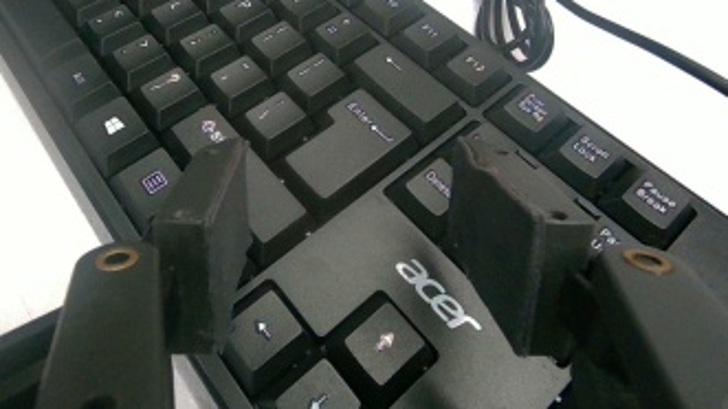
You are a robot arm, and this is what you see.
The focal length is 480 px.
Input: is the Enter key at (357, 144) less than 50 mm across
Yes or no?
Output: yes
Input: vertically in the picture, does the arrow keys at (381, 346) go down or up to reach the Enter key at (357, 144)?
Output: up
